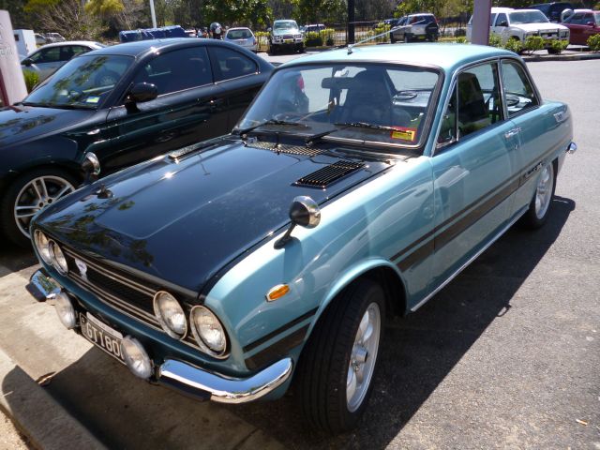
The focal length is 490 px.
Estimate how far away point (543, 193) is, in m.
3.422
